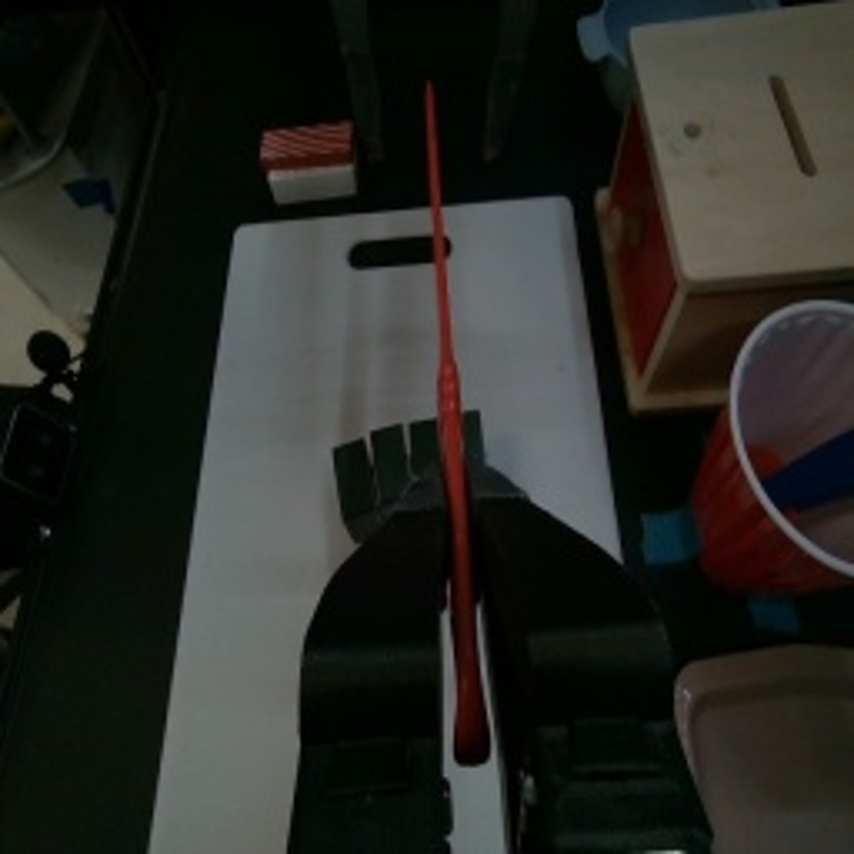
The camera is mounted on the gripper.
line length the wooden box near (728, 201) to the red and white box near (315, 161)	0.299 meters
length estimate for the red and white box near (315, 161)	0.074 meters
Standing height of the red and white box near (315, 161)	0.032 meters
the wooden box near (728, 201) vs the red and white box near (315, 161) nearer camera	The wooden box
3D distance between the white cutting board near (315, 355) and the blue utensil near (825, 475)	0.310 meters
